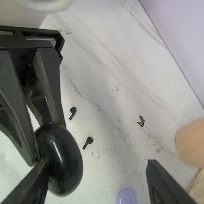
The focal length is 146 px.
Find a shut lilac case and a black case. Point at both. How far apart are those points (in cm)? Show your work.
Shut lilac case: pixel (127, 201), depth ≈ 32.7 cm
Black case: pixel (61, 159), depth ≈ 9.2 cm
Gap in the image plane ≈ 22.1 cm
Depth gap = 32.7 − 9.2 = 23.5 cm
Total distance = √(gap in the image plane² + depth gap²) = √(22.1² + 23.5²) = 32.3 cm
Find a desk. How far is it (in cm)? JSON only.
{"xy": [115, 49], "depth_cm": 53.6}
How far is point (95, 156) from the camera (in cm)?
36.5
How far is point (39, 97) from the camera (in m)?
0.147
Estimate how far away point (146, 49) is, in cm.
58.4
